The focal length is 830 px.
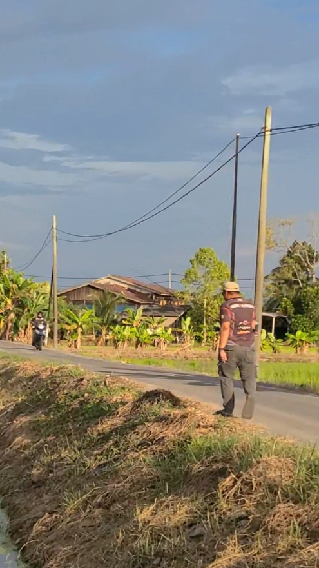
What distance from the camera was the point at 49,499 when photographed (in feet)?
32.6

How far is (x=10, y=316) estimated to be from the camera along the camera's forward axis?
2148 inches

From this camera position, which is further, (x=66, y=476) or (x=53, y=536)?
(x=66, y=476)

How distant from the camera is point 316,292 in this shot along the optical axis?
55594 millimetres

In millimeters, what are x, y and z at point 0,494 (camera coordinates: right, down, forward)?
(-2301, 3043, 11790)

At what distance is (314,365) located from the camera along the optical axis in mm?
33550

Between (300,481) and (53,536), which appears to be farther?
(53,536)

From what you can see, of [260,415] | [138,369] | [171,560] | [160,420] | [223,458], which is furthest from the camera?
[138,369]

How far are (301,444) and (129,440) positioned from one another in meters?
2.39

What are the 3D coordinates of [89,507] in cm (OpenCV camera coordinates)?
(-73, 234, 855)

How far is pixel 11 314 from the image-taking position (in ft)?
179

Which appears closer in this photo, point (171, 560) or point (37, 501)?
point (171, 560)

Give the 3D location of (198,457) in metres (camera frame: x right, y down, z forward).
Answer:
(0.37, 1.65, 7.80)

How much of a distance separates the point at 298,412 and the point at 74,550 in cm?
635

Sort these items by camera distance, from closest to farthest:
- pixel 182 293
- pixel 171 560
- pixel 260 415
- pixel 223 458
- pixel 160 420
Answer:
pixel 171 560 → pixel 223 458 → pixel 160 420 → pixel 260 415 → pixel 182 293

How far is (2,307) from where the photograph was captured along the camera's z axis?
2155 inches

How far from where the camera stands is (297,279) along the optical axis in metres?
65.0

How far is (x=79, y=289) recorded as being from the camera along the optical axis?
6999 cm

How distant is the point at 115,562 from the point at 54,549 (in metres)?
1.60

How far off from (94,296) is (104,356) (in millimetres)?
31089

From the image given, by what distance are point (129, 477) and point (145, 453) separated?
1.55ft

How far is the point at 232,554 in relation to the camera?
5573 millimetres

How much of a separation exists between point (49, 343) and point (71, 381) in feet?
111
